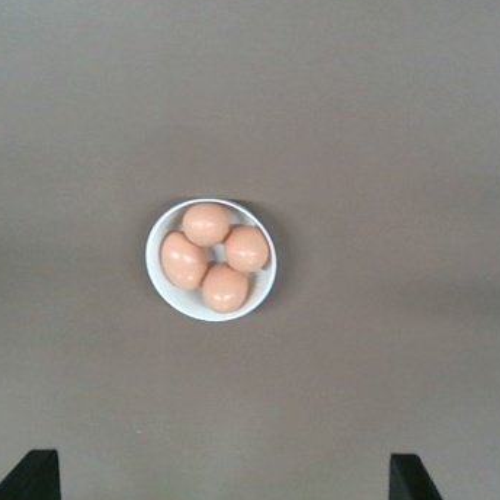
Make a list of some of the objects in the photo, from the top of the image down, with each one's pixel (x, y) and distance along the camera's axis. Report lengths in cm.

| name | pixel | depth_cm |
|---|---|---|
| brown egg | [204, 224] | 49.5 |
| brown egg | [246, 249] | 50.2 |
| brown egg | [185, 265] | 51.8 |
| brown egg | [224, 289] | 51.6 |
| white bowl | [191, 304] | 53.9 |

